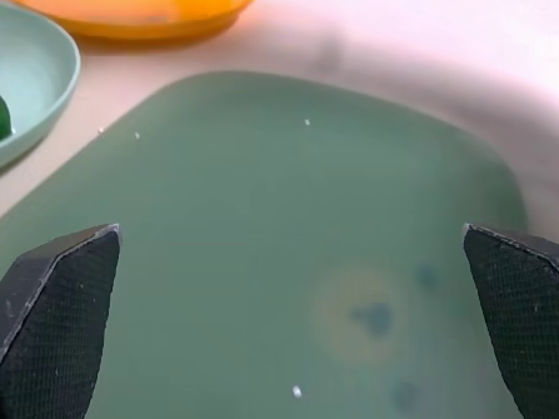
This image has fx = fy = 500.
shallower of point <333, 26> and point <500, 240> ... Point <500, 240>.
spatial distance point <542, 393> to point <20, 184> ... 216 mm.
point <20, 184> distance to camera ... 218 mm.
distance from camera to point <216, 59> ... 330 mm.
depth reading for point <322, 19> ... 405 mm.
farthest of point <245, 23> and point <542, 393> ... Point <245, 23>.
